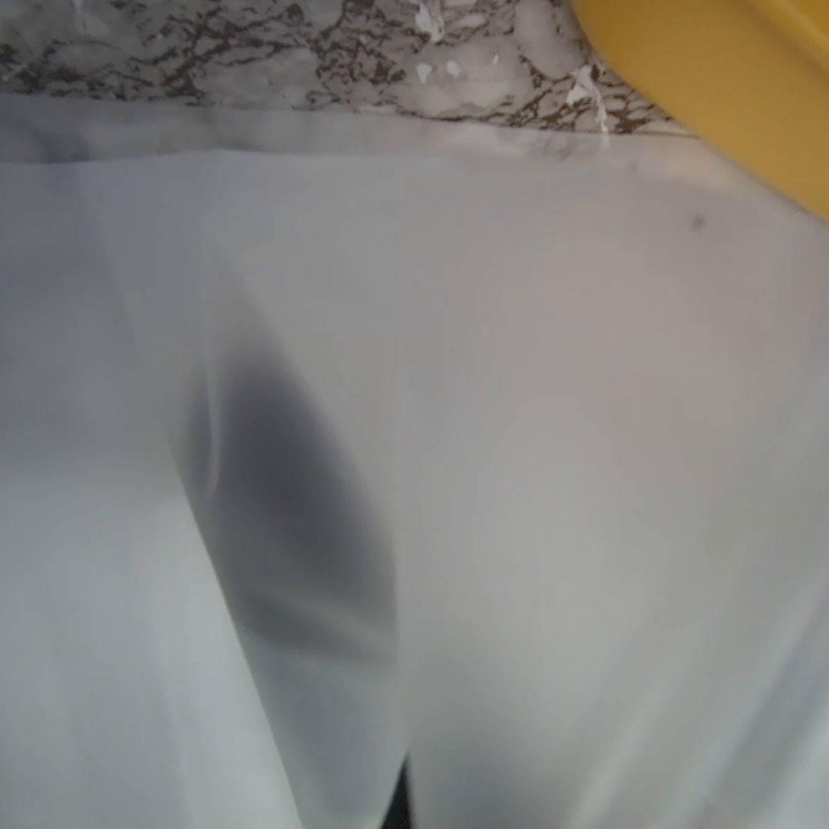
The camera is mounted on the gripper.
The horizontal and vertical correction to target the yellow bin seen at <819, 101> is 4.0 inches to the right and 4.1 inches up.
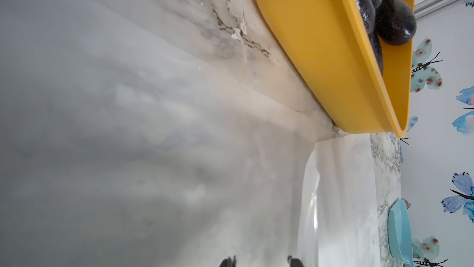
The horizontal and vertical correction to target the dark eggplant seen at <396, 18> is 7.6 inches to the right and 5.3 inches up.
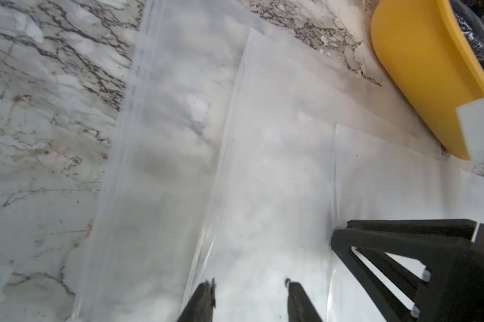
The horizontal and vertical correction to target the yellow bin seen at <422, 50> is 6.2 inches to the right and 3.1 inches up.
